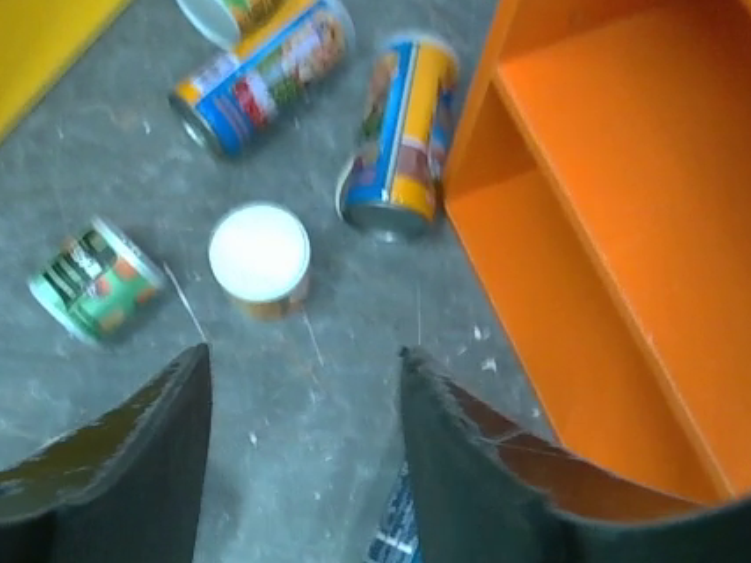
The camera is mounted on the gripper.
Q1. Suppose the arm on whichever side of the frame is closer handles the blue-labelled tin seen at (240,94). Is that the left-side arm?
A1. yes

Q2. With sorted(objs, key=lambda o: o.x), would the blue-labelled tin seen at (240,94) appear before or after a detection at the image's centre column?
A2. before

